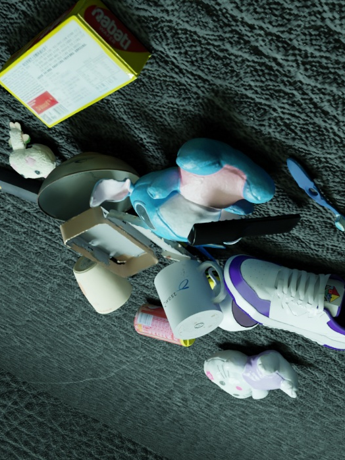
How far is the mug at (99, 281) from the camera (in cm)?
118.2
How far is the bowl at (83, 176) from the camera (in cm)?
85.7
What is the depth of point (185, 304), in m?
0.910
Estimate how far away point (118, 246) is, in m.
0.906
